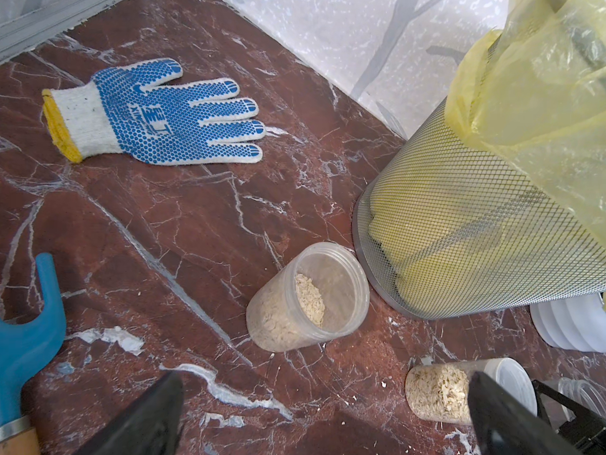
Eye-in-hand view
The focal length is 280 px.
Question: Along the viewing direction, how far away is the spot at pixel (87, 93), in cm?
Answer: ~30 cm

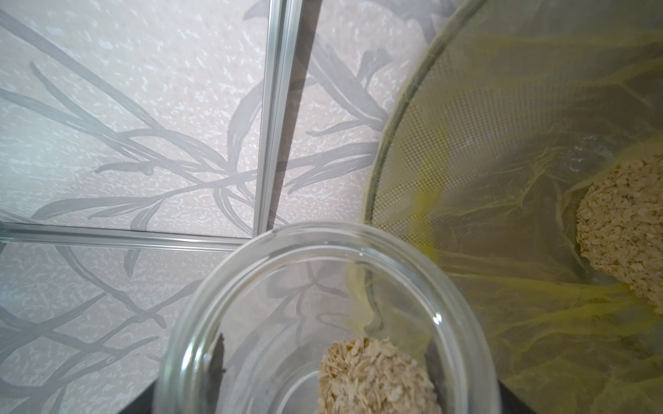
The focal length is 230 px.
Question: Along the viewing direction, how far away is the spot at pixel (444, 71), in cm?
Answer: ~16 cm

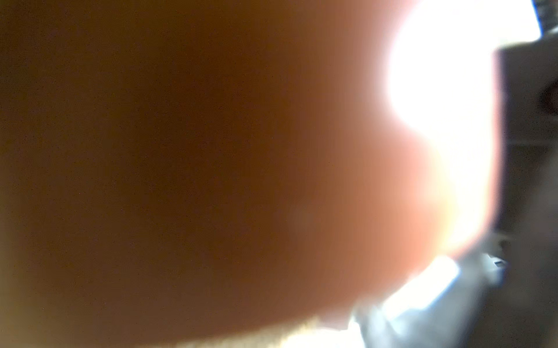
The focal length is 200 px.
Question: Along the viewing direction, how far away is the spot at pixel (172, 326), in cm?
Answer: ~6 cm

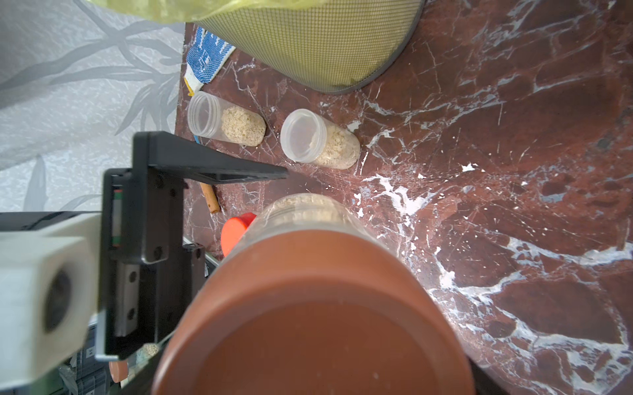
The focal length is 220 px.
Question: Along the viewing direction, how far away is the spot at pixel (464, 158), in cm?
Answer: ~26 cm

